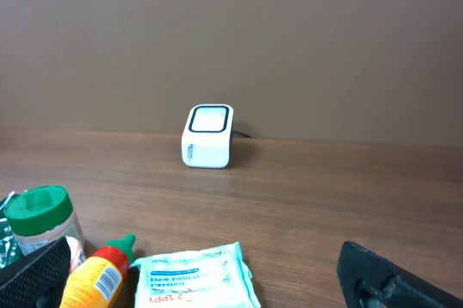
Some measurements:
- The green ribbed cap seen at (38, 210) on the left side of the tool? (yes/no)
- yes
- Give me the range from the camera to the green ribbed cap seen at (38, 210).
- 29.7cm
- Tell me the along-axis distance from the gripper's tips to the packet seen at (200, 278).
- 12.6cm
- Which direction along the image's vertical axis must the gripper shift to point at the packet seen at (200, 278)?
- down
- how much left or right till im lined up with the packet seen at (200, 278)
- left 0.5cm
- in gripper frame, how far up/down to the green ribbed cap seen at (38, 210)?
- down 10.9cm
